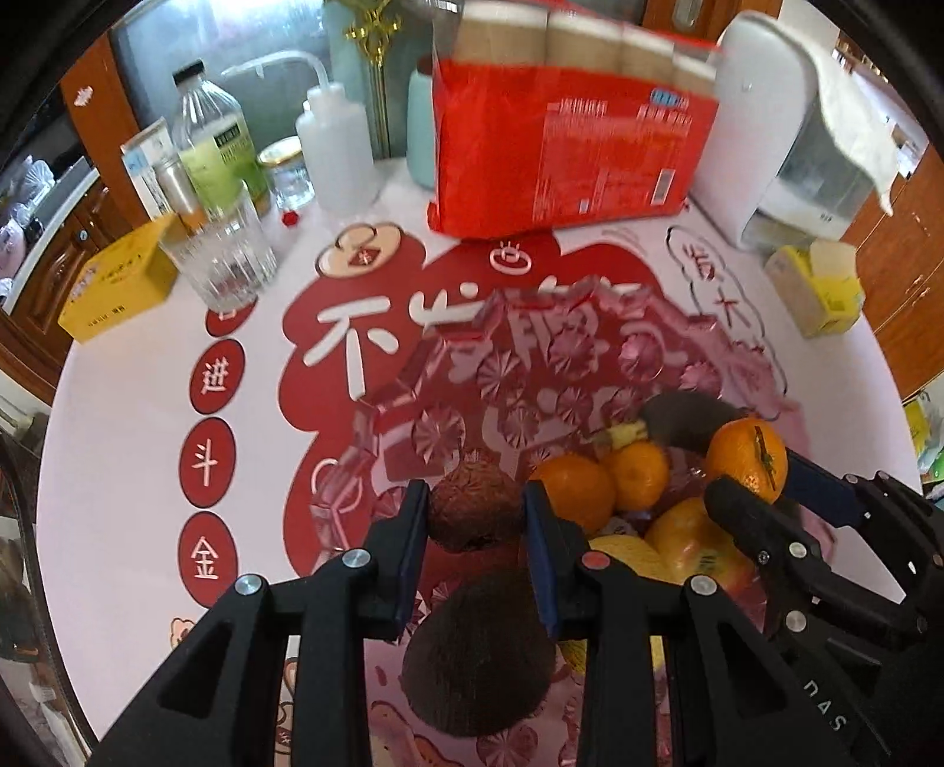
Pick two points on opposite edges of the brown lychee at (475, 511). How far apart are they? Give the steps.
Actual span ≈ 2.8 cm
Endpoints: (474, 461), (477, 549)
Span in the image = √((477 − 474)² + (549 − 461)²) = 88 px
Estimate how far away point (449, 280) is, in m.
0.266
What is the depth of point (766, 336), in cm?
26.3
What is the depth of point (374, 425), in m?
0.144
